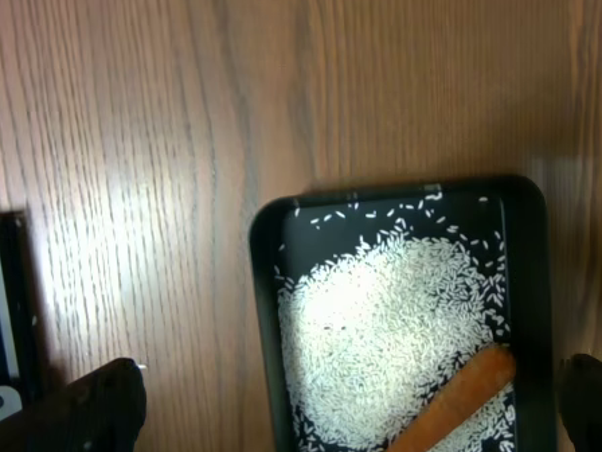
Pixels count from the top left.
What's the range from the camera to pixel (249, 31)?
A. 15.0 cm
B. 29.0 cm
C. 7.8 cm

B

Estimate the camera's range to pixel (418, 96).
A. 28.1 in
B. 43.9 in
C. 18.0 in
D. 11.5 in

D

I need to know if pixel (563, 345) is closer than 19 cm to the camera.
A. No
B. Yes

A

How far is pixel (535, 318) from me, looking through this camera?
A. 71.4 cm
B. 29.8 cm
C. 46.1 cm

B

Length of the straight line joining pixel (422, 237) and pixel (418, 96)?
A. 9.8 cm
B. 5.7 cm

A

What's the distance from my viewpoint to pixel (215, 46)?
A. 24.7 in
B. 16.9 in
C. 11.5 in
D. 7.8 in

C

